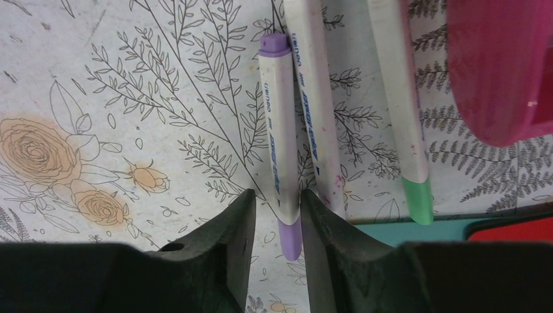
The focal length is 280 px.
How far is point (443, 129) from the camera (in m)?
0.13
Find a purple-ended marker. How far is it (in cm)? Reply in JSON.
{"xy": [275, 52], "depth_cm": 10.6}
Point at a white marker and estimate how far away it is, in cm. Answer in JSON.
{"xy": [304, 16], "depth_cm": 10.1}
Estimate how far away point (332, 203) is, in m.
0.14
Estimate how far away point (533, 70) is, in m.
0.07
